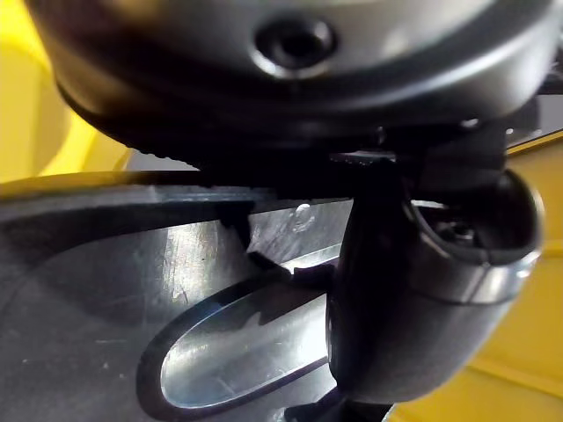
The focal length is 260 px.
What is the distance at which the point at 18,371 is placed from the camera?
6.4cm

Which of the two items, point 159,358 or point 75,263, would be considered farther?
point 159,358

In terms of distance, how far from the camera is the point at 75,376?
72mm

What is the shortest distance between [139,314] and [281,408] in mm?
93

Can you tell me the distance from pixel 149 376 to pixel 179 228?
0.175 feet

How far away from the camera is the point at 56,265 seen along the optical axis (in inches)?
2.37

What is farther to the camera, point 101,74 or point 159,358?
point 159,358

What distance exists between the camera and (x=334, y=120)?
4.9 centimetres

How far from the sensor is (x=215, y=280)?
84 mm

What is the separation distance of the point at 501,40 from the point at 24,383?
4.85 inches

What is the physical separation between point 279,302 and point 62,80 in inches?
3.50

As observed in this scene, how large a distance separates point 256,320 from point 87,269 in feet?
0.190

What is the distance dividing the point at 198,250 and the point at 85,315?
0.104ft

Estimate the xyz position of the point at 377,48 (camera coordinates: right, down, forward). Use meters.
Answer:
(0.013, -0.027, 0.041)

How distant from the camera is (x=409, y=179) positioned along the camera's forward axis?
0.175ft

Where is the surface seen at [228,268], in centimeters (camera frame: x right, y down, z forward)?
(-2.1, 1.4, 8.5)

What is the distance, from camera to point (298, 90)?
0.046 meters

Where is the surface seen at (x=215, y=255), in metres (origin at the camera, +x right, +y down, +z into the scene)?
(-0.024, 0.009, 0.080)

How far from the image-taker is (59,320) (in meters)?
0.065

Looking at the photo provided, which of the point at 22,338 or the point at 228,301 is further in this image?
the point at 228,301

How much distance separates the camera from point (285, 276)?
99 millimetres
